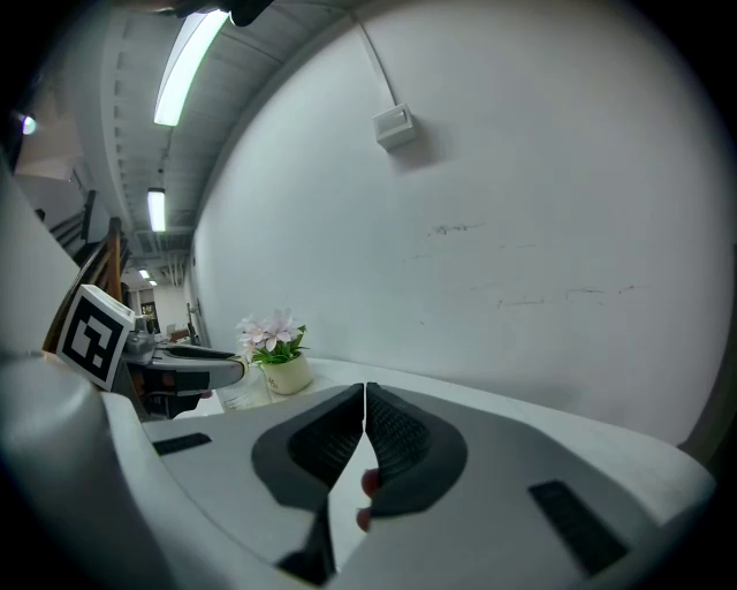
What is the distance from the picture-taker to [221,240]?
1063 mm

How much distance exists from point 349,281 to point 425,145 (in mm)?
360

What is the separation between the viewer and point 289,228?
554mm

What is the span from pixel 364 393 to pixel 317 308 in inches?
17.95

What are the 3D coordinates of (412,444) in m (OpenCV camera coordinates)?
(0.019, 0.064, 0.060)

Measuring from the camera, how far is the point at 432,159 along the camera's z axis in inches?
11.32

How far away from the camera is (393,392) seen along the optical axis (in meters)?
0.091

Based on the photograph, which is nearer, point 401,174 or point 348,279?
point 401,174

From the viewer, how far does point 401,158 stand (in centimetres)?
32.0

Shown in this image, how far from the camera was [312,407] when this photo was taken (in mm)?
74

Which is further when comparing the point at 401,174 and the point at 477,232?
the point at 401,174

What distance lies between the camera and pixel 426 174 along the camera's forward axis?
30.1cm

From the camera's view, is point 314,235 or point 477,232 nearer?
point 477,232

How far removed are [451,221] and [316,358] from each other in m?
0.524

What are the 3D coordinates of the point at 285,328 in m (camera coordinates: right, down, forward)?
(-0.170, 0.067, 0.330)

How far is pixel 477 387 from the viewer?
11.83 inches

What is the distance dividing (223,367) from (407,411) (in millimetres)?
182

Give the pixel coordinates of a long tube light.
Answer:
[190, 62]
